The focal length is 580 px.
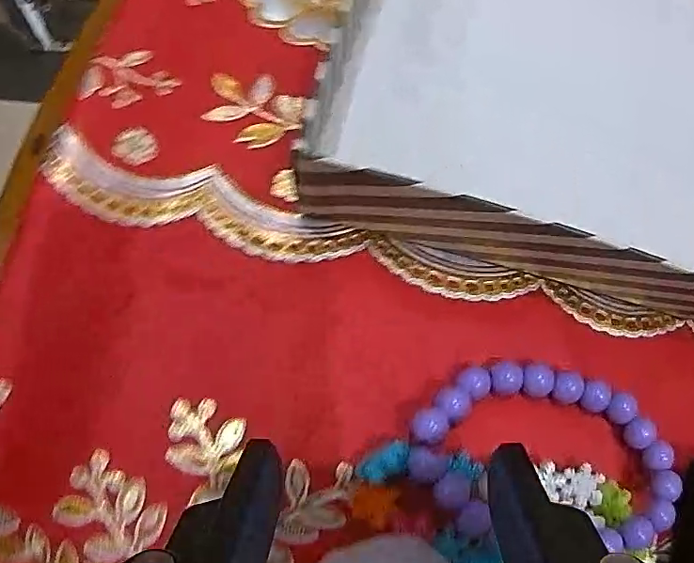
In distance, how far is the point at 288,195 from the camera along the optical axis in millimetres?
167

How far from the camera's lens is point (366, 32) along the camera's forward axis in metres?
0.181

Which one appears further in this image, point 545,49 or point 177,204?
point 545,49

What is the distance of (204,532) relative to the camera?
8.7cm

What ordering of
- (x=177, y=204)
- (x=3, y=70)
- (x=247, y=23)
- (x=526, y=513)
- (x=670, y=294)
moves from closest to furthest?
1. (x=526, y=513)
2. (x=670, y=294)
3. (x=177, y=204)
4. (x=247, y=23)
5. (x=3, y=70)

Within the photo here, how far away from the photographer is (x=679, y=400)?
0.154m

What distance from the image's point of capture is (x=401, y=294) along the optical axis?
0.160 meters

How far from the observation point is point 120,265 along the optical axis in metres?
0.154

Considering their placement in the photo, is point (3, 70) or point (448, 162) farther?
point (3, 70)

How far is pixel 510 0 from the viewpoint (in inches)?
7.62

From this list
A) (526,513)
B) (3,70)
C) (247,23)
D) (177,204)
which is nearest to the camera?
(526,513)

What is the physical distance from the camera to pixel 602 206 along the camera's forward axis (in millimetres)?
169

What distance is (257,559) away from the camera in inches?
3.58

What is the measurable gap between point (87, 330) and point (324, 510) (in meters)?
0.080

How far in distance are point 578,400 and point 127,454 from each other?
0.124 meters

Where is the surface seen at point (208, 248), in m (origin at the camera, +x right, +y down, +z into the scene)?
(-0.039, -0.010, 0.160)

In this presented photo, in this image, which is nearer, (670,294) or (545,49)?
(670,294)

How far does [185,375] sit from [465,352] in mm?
76

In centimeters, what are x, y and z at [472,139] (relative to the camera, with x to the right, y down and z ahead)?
(3.8, -4.4, 17.3)

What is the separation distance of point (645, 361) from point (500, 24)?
0.126 metres

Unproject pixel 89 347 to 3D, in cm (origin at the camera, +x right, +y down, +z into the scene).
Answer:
(-7.0, 1.7, 14.7)

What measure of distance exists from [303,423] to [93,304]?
0.217ft

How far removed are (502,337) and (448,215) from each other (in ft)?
0.139
